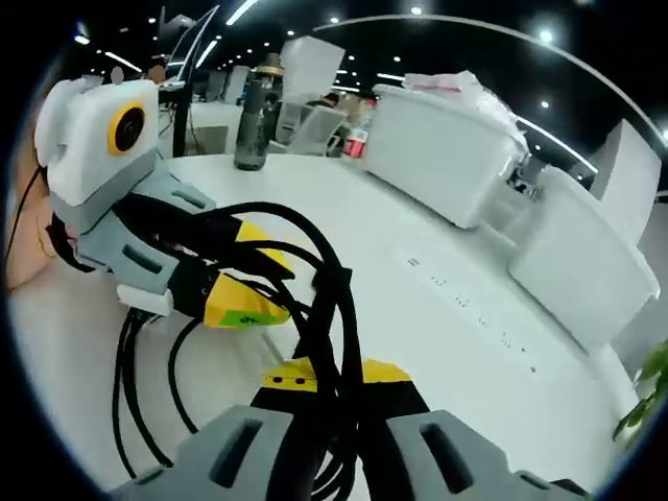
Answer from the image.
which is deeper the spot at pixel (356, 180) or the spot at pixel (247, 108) spot at pixel (356, 180)
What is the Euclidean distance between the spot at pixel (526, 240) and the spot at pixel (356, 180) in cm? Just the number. 41
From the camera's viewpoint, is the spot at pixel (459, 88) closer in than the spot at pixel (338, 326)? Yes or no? no
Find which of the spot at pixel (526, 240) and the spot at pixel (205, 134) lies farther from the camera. spot at pixel (205, 134)
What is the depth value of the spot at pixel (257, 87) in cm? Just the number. 29
